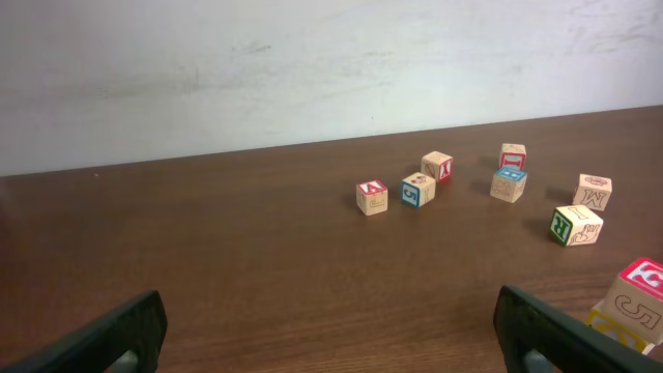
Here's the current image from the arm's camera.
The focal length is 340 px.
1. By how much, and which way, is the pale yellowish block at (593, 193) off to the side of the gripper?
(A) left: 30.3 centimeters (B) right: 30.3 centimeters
B
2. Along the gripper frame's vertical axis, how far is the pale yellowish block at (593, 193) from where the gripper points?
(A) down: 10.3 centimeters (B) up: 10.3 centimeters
A
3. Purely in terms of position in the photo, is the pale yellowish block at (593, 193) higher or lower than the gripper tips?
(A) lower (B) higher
B
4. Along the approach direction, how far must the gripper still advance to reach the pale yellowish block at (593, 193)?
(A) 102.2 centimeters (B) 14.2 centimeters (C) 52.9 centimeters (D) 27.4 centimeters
D
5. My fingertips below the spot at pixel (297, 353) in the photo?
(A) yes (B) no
B
